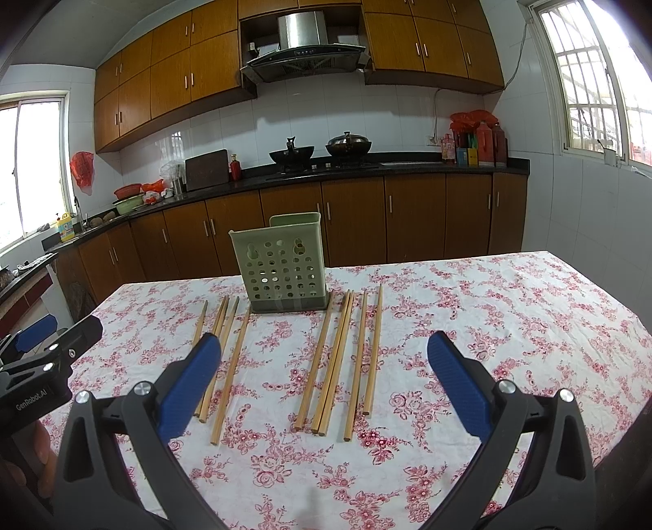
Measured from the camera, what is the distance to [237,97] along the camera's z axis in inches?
61.02

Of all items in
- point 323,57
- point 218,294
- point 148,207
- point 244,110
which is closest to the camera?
point 218,294

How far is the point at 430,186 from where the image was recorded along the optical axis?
4.665 ft

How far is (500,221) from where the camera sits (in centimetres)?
148.0

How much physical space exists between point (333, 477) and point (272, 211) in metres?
1.482

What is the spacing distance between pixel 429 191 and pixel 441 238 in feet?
1.088

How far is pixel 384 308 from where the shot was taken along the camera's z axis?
38.5 cm

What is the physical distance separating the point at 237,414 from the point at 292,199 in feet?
4.516

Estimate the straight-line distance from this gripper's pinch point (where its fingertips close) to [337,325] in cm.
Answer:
23.5

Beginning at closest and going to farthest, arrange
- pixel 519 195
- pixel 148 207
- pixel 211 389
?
pixel 211 389 → pixel 519 195 → pixel 148 207

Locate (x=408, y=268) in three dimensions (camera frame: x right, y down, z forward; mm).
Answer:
(173, 4, 502)

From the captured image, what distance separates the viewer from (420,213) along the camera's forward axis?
58.86 inches

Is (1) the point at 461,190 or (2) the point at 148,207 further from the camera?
(2) the point at 148,207

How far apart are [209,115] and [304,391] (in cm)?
228.6

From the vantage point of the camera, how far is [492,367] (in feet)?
0.764

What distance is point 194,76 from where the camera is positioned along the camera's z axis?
1254 millimetres

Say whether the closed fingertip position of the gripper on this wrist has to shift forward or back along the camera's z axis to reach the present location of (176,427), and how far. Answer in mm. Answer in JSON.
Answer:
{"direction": "back", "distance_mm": 67}

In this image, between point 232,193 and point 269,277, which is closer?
point 269,277

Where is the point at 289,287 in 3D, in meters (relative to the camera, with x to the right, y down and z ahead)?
(-0.055, 0.033, 0.385)

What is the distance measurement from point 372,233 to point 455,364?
1.516m

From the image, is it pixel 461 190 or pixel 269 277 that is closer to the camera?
pixel 269 277

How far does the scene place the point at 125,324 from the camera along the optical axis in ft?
1.254

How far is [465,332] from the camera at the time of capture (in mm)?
299

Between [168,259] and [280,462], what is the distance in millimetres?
1867

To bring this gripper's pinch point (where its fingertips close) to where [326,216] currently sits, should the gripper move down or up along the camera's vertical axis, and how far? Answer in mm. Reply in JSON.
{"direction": "up", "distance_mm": 341}

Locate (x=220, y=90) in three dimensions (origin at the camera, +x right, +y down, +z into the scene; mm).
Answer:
(-737, -1234, 1325)

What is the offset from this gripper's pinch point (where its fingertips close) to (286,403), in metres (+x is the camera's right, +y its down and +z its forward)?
(-0.042, 0.110, 0.108)
